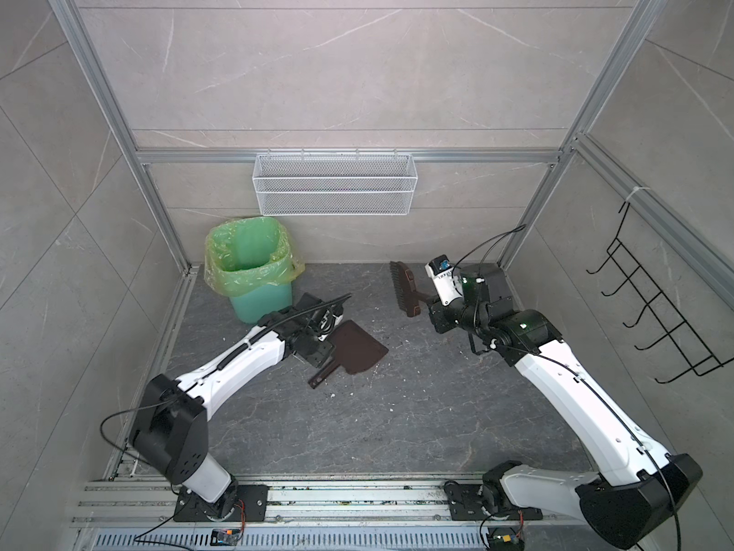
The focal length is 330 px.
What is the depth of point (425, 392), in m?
0.923
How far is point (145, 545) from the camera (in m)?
0.704
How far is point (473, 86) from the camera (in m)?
0.813
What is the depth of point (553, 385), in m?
0.460
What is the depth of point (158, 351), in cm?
106.5
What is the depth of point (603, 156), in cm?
80.5
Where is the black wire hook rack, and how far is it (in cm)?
(676, 328), 63.5 cm
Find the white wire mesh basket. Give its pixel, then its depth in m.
(282, 190), 0.955 m
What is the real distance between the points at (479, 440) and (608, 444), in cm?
47.8
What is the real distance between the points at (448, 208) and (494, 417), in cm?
63.8
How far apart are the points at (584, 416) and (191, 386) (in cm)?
52.2
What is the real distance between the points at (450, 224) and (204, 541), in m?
1.106
